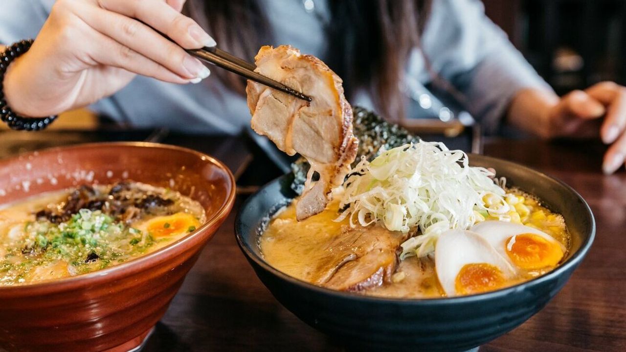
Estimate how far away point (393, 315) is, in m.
0.459
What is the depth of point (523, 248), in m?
0.515
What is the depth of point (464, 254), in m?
0.492
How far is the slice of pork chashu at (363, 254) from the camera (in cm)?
50.6
